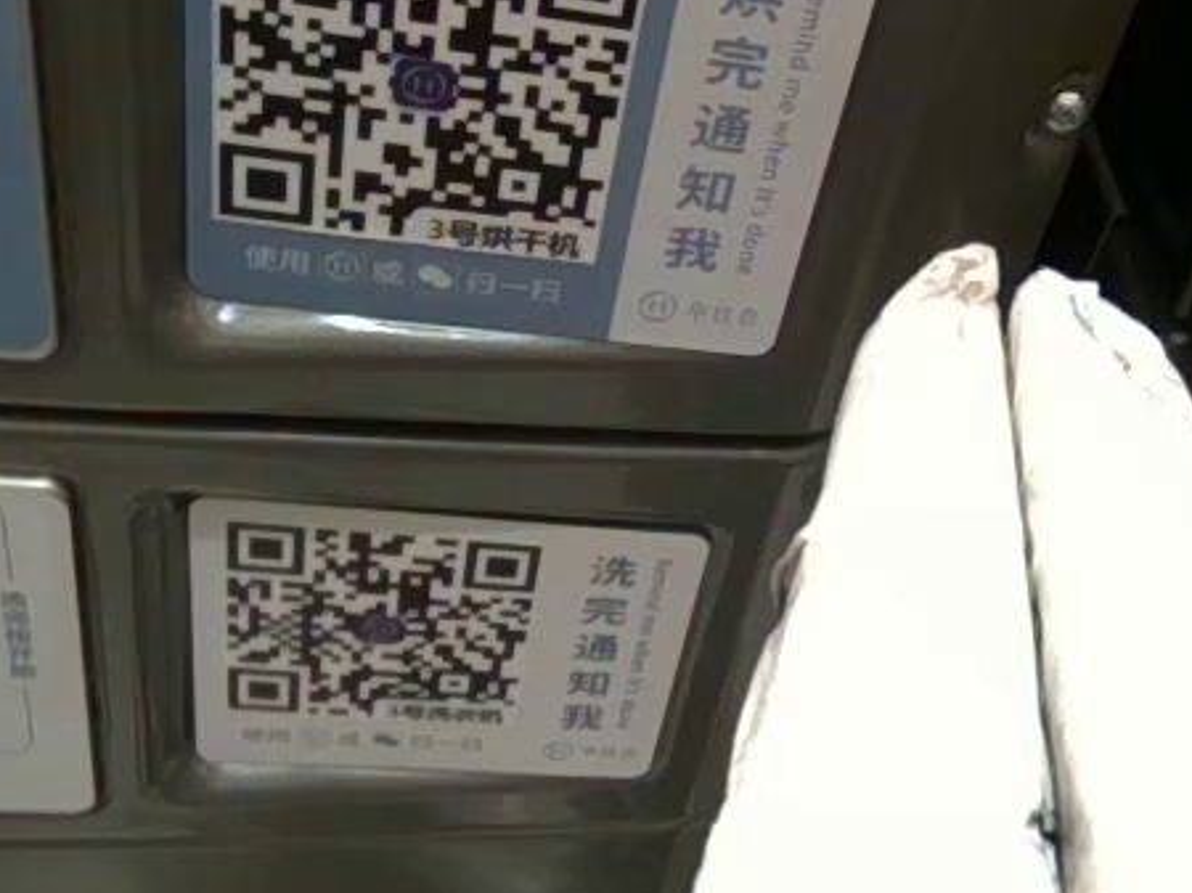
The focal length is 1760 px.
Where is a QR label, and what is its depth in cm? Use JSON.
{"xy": [425, 642], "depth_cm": 36.1}
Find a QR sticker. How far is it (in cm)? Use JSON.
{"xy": [425, 19], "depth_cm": 25.7}
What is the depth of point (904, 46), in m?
0.274
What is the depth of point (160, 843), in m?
0.396
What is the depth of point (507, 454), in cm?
32.4
